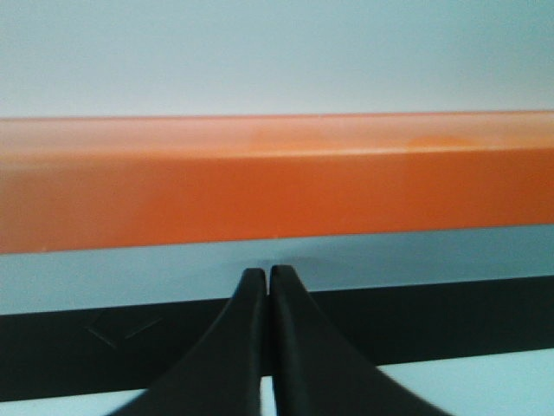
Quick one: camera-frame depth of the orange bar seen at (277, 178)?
9.7 cm, roughly.
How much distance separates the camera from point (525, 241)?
Estimated at 14.4 cm.
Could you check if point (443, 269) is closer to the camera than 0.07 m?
no
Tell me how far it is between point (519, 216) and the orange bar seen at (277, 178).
About 6.1 cm.
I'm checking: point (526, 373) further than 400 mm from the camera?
no
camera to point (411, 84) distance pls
11.0 cm.
